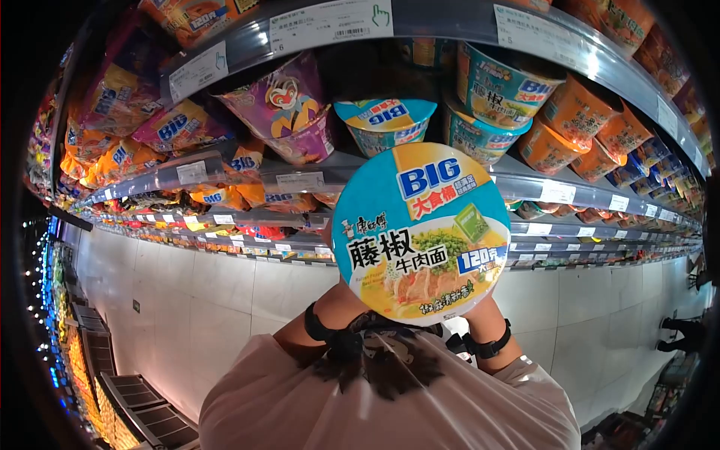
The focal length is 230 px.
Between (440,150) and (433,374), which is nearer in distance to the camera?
(440,150)

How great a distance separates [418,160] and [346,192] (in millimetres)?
63

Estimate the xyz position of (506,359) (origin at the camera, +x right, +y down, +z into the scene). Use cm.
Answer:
(23.4, 22.7, 29.9)

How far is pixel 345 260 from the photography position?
0.573 feet

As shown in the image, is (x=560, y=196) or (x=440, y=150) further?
(x=560, y=196)

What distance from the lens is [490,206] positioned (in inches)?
6.79

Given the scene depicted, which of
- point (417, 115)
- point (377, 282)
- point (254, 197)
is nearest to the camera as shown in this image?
point (377, 282)

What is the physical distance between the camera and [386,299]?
0.569ft

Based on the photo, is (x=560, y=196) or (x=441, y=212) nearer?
(x=441, y=212)

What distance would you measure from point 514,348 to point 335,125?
0.49 m

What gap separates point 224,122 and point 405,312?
1.152 ft

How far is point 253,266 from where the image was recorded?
157.7 cm

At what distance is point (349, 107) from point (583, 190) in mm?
481

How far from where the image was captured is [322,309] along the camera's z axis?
12.59 inches

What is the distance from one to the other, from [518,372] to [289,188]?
1.746ft

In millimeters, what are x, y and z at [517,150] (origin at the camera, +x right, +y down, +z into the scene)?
(252, -134, 322)

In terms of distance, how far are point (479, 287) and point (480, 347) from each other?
0.23m

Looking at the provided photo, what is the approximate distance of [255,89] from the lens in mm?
183

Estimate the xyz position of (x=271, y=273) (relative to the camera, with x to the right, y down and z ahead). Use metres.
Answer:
(-0.738, 0.332, 1.584)

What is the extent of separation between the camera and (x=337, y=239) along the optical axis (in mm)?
175

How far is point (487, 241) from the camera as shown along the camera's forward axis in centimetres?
17.1

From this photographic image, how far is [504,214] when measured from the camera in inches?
6.79

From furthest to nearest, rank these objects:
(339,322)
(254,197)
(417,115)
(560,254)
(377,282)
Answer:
(560,254) → (254,197) → (339,322) → (417,115) → (377,282)
